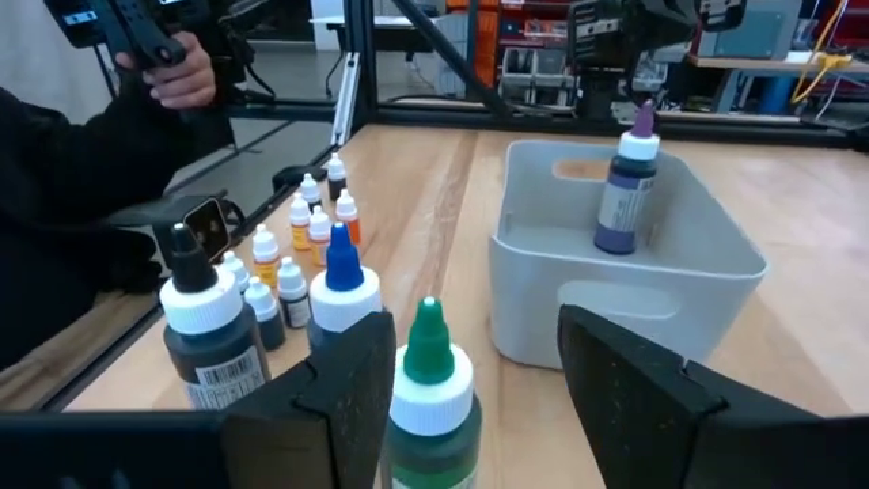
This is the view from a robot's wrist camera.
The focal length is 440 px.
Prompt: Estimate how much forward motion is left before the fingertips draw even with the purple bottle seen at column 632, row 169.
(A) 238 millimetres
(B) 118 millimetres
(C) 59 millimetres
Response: A

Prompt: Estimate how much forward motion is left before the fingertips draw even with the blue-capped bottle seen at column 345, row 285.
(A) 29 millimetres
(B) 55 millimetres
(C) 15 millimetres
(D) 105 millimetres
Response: B

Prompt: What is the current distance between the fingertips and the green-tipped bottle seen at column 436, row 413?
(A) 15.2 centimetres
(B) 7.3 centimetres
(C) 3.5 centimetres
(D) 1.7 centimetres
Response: C

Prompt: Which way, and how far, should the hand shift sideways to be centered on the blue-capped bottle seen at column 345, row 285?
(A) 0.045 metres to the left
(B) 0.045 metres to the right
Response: A

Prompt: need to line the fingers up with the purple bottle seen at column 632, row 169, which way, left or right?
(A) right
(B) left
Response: A

